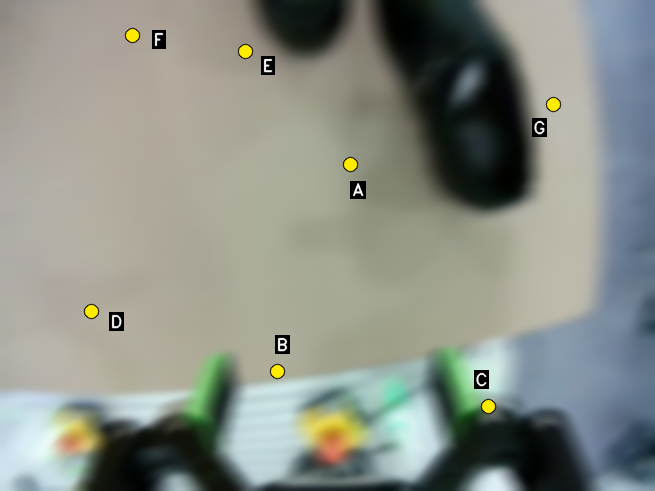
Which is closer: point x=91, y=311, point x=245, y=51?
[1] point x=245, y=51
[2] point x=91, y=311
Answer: 1
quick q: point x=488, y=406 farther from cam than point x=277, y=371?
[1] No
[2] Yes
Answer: 1
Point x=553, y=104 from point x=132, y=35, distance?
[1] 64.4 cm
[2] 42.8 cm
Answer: 2
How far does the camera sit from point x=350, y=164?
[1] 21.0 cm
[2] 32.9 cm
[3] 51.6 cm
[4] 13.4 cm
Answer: 2
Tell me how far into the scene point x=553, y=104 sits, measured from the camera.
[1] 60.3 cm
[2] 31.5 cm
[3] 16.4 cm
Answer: 2
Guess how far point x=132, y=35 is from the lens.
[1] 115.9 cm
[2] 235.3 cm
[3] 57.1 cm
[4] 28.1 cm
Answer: 4
